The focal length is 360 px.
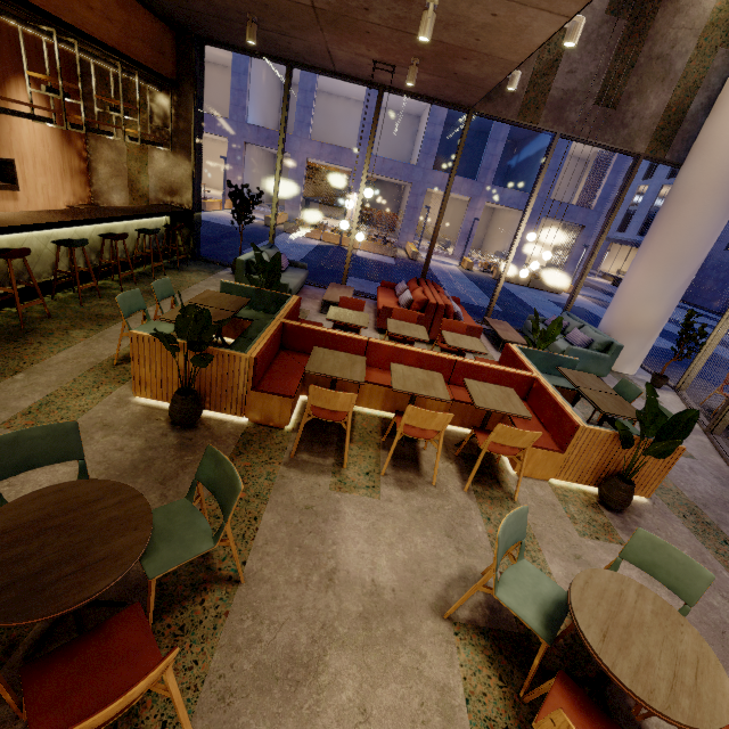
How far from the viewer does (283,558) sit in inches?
107

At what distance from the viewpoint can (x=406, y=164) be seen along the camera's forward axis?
76.4 ft

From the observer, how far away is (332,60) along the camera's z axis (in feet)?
23.2

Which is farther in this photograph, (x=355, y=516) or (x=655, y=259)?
(x=655, y=259)

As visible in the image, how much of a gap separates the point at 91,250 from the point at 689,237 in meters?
11.6

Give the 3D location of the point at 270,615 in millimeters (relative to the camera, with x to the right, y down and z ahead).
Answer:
(-605, 1618, 2348)

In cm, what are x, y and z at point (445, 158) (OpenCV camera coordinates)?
(671, -1694, 3003)

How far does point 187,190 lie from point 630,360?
37.0 feet

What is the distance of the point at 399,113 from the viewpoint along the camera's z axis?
94.5 feet

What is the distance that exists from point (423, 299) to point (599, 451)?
4.31m

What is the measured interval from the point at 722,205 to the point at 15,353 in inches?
465

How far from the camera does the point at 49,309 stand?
5.37m

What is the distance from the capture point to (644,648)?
1.88 m

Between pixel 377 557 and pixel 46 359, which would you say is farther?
pixel 46 359

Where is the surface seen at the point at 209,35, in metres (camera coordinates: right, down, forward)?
(-3.14, -6.63, 7.36)

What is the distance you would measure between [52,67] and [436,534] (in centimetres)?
1081

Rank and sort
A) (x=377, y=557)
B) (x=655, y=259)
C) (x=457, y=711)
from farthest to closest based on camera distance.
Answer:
(x=655, y=259) → (x=377, y=557) → (x=457, y=711)

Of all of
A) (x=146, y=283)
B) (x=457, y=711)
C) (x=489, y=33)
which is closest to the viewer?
(x=457, y=711)

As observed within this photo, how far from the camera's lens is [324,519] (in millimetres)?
3098

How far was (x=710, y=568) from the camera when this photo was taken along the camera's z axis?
357 centimetres

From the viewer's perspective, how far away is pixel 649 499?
4383 millimetres

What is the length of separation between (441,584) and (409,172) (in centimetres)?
2510
